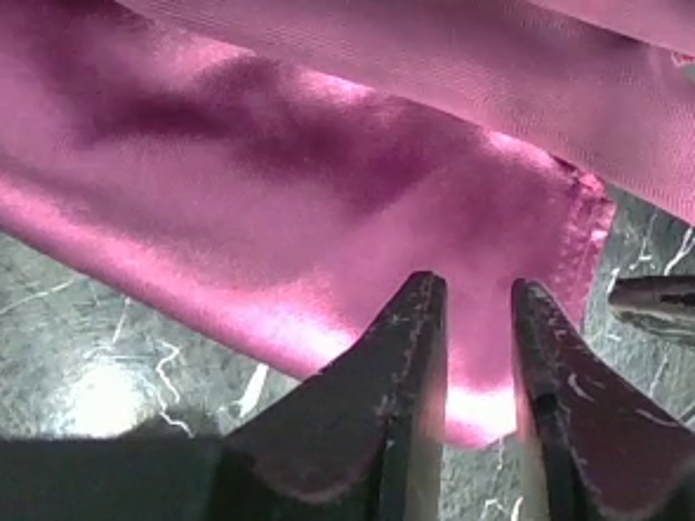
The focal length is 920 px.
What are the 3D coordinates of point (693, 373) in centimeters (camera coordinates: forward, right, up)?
(32.8, 12.7, -4.2)

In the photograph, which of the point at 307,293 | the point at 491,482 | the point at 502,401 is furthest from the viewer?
the point at 491,482

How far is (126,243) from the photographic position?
0.463ft

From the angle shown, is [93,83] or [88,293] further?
[88,293]

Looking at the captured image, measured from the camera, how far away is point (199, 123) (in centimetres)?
14.7

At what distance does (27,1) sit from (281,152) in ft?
0.15

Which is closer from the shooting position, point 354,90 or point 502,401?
point 354,90

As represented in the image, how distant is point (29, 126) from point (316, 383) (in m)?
0.06

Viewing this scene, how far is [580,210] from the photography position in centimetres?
20.7

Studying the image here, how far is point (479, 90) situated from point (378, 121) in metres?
0.02

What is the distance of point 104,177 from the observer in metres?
0.14

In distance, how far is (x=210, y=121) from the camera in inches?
5.85

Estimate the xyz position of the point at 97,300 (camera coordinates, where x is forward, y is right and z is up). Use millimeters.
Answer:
(169, -42, -6)

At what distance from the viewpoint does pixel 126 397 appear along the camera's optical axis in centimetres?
18.2

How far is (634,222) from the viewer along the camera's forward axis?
25.8cm

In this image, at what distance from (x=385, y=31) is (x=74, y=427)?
0.302ft

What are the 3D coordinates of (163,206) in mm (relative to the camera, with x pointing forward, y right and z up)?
(144, -27, 8)

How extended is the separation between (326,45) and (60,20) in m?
0.04

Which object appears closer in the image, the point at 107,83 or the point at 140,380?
the point at 107,83

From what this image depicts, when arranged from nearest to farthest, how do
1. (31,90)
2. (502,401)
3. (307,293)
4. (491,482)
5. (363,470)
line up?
(363,470) < (31,90) < (307,293) < (502,401) < (491,482)

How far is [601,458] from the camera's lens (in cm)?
7.7

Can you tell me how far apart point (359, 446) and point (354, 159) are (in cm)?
9.4

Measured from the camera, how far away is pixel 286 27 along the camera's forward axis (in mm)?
139
